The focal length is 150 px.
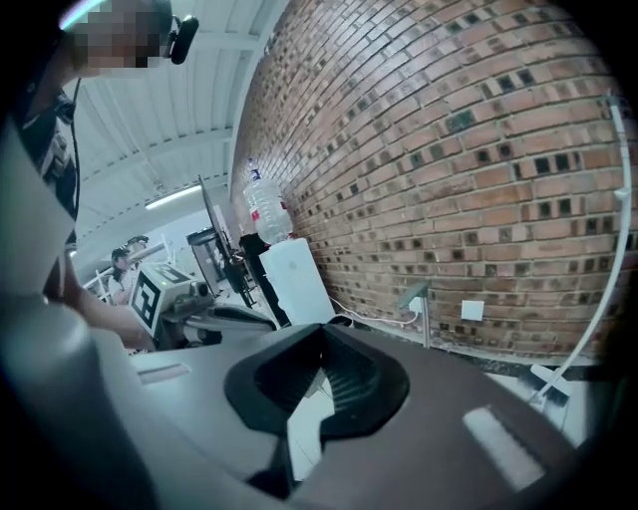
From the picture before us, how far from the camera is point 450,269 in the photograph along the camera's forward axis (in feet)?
1.53

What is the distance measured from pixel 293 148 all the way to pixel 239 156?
144.4 centimetres

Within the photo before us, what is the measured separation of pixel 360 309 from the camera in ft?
3.33

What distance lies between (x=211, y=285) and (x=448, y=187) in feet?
17.81

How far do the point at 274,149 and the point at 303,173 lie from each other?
0.42 m

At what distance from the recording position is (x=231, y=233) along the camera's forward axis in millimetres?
3671

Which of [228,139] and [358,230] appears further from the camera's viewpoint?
[228,139]

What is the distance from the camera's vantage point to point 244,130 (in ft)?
4.31

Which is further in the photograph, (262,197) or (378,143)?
(262,197)

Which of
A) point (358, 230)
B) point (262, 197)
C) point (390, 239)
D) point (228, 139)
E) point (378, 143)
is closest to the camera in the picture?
point (378, 143)

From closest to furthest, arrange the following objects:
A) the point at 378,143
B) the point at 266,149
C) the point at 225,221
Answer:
1. the point at 378,143
2. the point at 266,149
3. the point at 225,221

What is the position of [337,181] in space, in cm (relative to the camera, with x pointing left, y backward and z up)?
(-7.8, -71.9, 36.7)

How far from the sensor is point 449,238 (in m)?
0.43

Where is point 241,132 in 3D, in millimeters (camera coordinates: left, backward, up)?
(963, -1395, 1455)

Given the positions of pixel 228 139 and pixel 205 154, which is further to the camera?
pixel 205 154

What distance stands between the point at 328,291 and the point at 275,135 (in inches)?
51.83

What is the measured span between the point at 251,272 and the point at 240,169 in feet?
5.14

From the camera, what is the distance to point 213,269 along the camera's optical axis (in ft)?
13.64

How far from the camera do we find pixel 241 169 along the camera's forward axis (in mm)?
1841

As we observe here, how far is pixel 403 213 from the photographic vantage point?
0.54m

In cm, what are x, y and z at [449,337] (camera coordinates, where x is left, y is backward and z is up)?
(-60.4, -53.8, -39.6)

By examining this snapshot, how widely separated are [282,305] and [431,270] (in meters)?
0.94

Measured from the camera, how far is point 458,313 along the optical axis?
48.0cm
